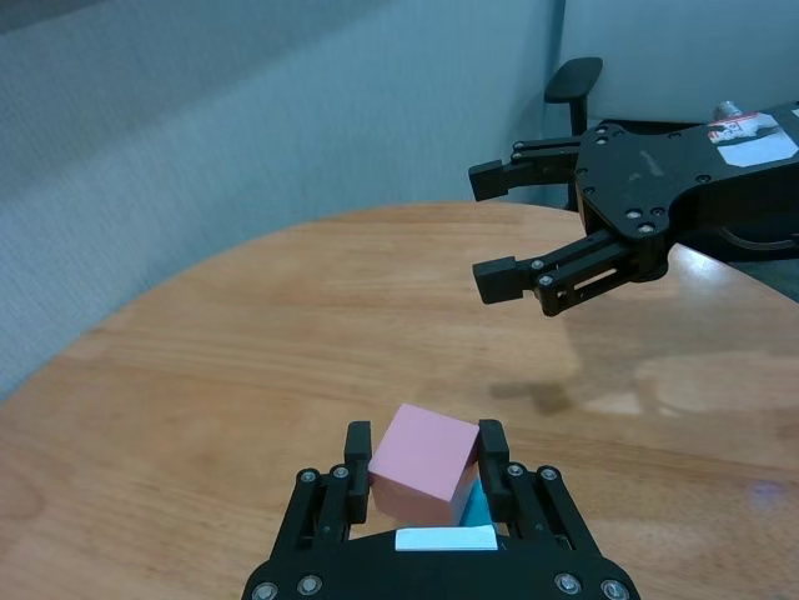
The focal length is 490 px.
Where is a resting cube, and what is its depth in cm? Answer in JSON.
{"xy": [422, 471], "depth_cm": 16.0}
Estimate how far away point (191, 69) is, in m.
0.439
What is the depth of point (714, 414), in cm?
25.7
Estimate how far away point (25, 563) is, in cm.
26.9
